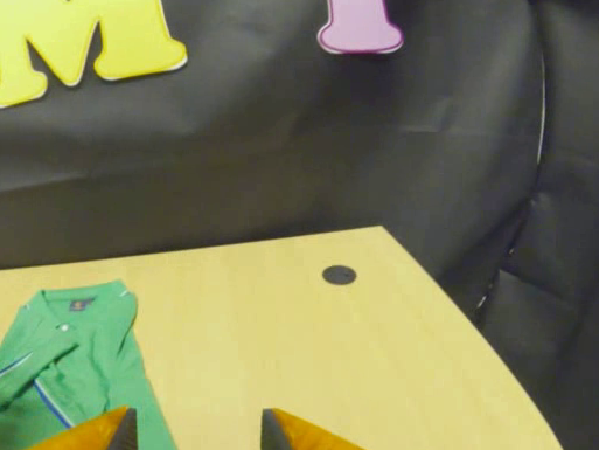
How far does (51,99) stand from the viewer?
19.23 inches

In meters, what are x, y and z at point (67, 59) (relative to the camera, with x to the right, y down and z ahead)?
(-0.355, -0.323, 0.469)

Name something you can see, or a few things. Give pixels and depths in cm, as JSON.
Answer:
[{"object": "shirt", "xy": [61, 367], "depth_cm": 34.1}]

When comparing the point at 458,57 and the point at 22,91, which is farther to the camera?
the point at 458,57

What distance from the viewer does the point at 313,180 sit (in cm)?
67.1

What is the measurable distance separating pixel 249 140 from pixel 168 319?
34.7 cm

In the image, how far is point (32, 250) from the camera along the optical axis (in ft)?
1.900

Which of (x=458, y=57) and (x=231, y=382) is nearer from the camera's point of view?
(x=231, y=382)

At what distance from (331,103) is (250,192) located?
226mm

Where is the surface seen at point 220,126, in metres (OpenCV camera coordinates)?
(-0.122, -0.182, 0.580)

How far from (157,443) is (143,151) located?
49.0 cm

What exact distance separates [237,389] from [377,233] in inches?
18.45

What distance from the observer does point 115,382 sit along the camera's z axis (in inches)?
13.33

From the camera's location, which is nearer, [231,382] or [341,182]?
[231,382]

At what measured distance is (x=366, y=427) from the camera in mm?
306

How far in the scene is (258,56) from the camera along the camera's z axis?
54.4 cm

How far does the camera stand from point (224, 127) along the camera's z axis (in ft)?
1.908

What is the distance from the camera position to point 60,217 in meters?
0.571
